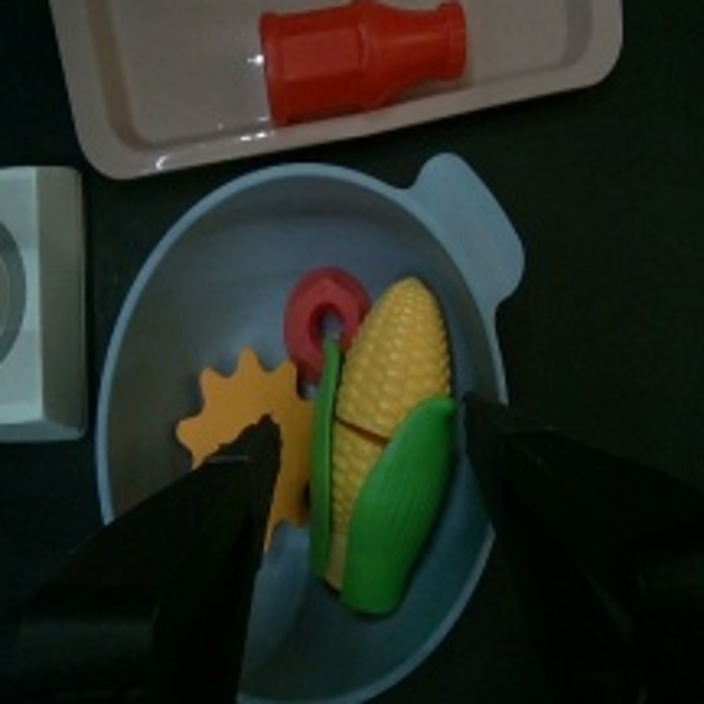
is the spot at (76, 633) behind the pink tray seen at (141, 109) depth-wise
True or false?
False
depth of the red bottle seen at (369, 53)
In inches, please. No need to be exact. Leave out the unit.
8
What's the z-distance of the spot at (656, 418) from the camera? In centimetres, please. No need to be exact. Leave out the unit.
22
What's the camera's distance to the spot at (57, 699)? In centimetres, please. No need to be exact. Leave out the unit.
7
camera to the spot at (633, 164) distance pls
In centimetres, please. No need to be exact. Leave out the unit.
22
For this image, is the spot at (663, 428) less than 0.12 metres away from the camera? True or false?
False
